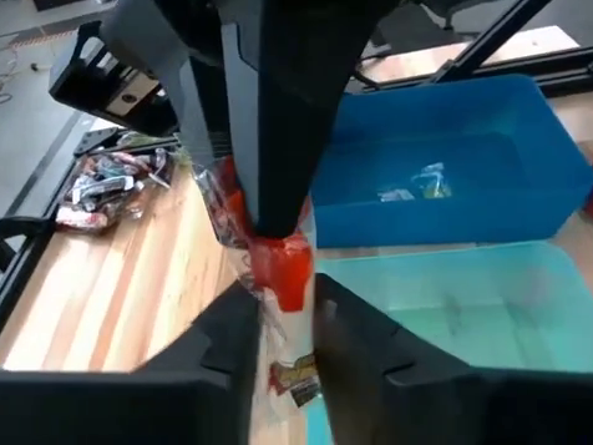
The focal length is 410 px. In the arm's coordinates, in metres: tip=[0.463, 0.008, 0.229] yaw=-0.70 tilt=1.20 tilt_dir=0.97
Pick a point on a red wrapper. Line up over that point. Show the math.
Red wrapper: at (285, 273)
Going straight down, the gripper lands at: (287, 294)
Offset right in the picture ≈ 0.002 m
Offset up in the picture ≈ -0.007 m (measured in the arm's xy plane; from this camera angle, the point appears above the landing spot)
Picture right, in the arm's axes = (cos(yaw), sin(yaw)) = (cos(-0.70), sin(-0.70)) = (0.765, -0.644)
Picture up, in the arm's axes = (-sin(yaw), cos(yaw)) = (0.644, 0.765)
Move = offset right × picture right + offset up × picture up = 0.002 × (0.765, -0.644) + (-0.007) × (0.644, 0.765) = (-0.003, -0.007) m
New position = tip + move = (0.463, 0.008) + (-0.003, -0.007) = (0.460, 0.001) m
Distance to move = √((-0.003)² + (-0.007)²) = 0.008 m
Already lined up (within 0.02 m)? 0.008 < 0.02, so yes
